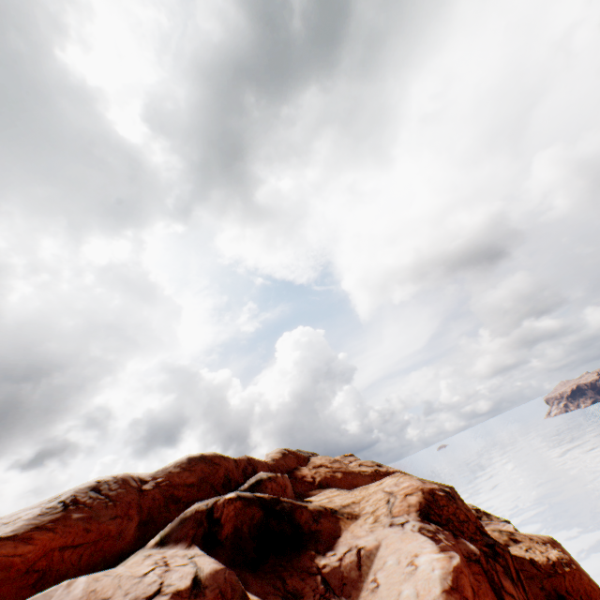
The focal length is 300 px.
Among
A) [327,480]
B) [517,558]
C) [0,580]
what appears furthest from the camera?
[327,480]

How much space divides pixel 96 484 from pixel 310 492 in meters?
17.9

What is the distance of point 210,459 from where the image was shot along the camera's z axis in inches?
999

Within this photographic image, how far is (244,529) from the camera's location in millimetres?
18000

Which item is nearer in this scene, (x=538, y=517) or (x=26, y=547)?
(x=26, y=547)

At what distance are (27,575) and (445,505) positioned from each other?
947 inches

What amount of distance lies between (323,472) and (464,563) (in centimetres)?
1950

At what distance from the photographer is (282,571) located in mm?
15648

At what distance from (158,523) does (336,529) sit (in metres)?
12.0

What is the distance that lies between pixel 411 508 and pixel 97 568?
19.2 metres

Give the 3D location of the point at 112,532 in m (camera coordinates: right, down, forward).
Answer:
(-11.71, 14.53, 18.78)

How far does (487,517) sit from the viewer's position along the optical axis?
40156mm

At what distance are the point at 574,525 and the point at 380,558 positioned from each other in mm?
74991

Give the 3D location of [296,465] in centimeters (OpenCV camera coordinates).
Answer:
(-37, 1851, 3356)

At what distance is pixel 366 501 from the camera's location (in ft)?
73.9

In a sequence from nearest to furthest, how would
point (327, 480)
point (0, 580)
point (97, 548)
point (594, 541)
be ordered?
point (0, 580)
point (97, 548)
point (327, 480)
point (594, 541)

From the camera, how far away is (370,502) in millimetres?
21953

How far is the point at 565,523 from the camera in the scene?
6291 cm

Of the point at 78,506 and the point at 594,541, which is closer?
the point at 78,506

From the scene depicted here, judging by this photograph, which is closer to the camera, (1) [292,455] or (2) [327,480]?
(2) [327,480]

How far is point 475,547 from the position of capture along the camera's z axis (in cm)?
1730

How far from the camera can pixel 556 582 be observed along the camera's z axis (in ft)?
66.1

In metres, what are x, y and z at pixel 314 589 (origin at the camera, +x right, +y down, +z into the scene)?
(0.70, 13.87, 14.38)
